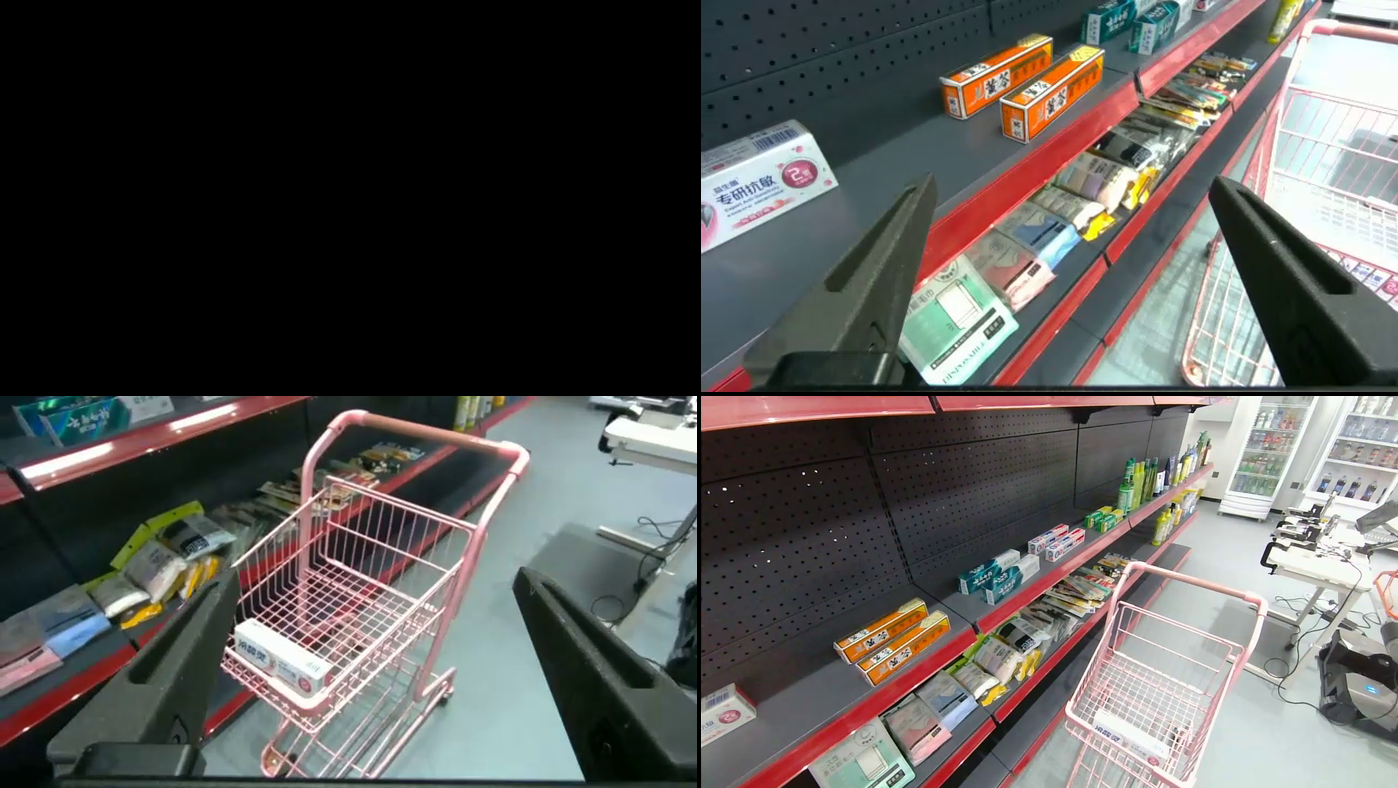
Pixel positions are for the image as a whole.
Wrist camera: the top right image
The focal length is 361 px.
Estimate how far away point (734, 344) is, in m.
0.242
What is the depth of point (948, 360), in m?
0.599
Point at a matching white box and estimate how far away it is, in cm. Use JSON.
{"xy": [761, 179], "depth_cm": 31.0}
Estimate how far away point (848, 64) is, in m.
0.509
